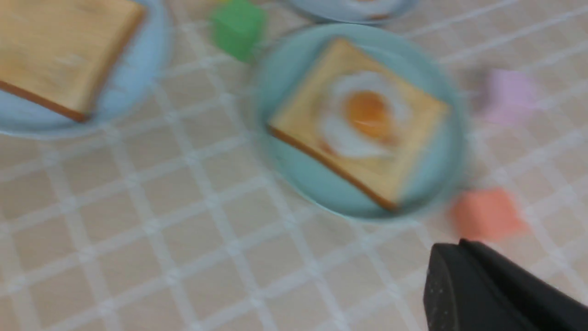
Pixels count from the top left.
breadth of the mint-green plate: 18.7 cm
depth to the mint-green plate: 37.4 cm
